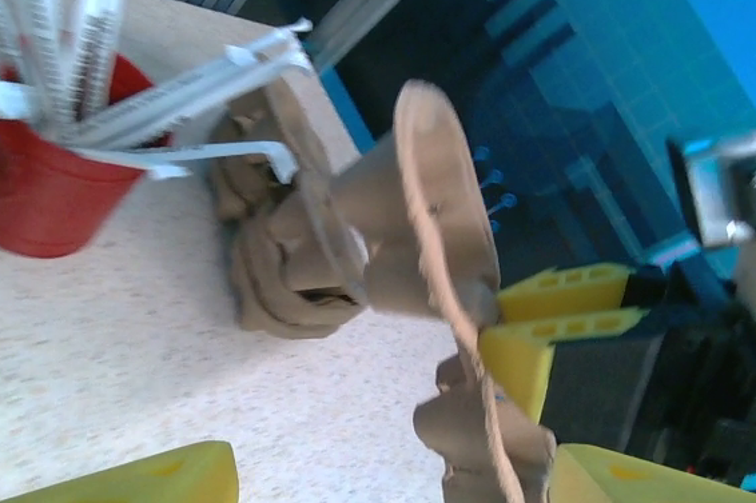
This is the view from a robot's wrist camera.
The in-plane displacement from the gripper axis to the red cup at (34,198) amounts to 20.8 cm to the left and 2.1 cm down.
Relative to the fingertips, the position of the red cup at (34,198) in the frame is higher.
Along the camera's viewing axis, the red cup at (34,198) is 29.7 cm out.
